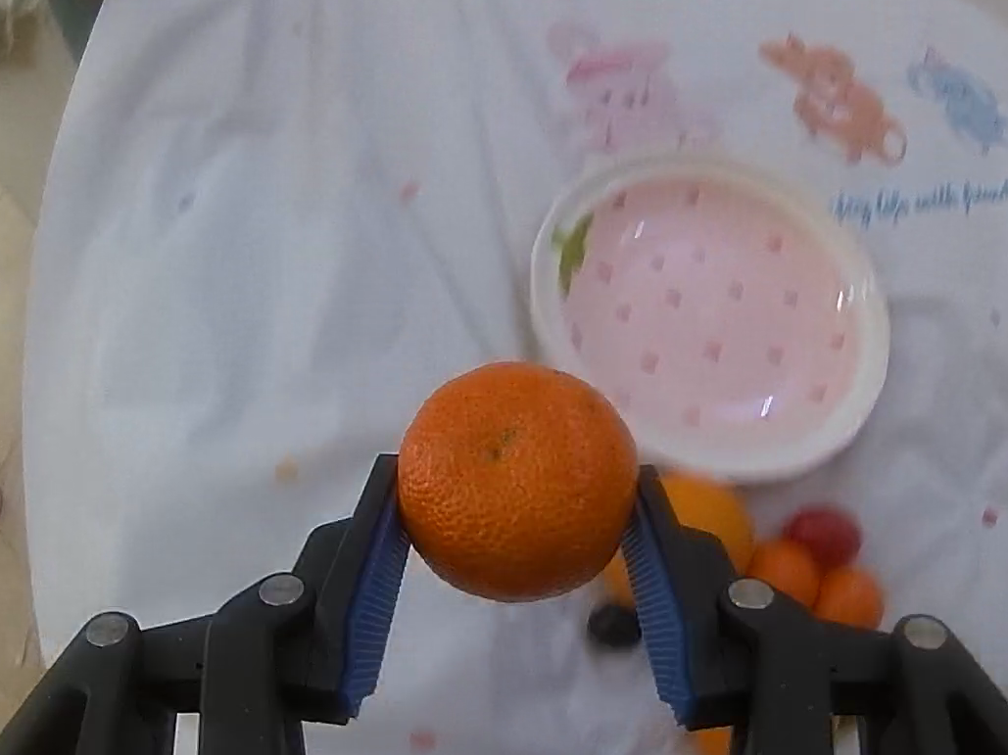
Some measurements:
Someone behind the camera is looking at the big orange seen at <512, 464>. Which way should they turn their head to see the red tomato seen at <823, 530>, right or left?

right

If a grasp were aimed at the exact centre of this view, on which side of the gripper would the red tomato seen at <823, 530> be, left or right?

right

With col = int(2 * x / width), which index would the pink strawberry-patterned oval ceramic dish seen at <693, 287> get, column 0 or column 1?

column 1

Turning the picture 90 degrees anticlockwise into portrait, which half would hold the pink strawberry-patterned oval ceramic dish seen at <693, 287>, the bottom or top?

top

